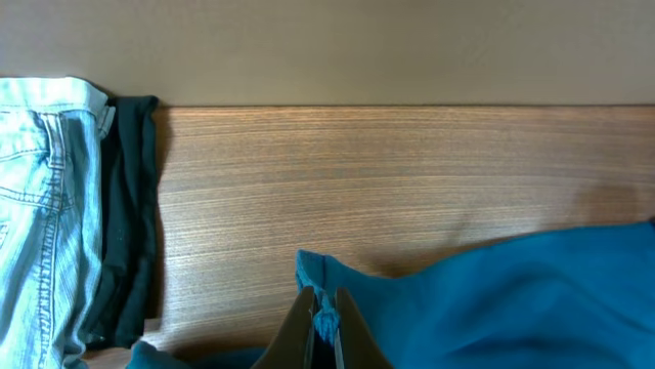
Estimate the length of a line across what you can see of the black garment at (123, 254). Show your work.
Physical size ≈ 25.6 cm
Edges: (115, 346), (137, 97)
Size in the image = √((137 − 115)² + (346 − 97)²) = 250 px
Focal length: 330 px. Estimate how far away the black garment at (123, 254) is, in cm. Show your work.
Distance from the camera = focal length × physical size / size in the image = 330 × 25.6 / 250 = 33.8 cm
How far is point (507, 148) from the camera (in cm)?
44.2
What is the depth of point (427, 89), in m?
0.40
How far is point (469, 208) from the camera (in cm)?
41.3
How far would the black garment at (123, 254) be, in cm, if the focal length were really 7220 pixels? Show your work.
Distance from the camera = focal length × physical size / size in the image = 7220 × 25.6 / 250 = 739.3 cm
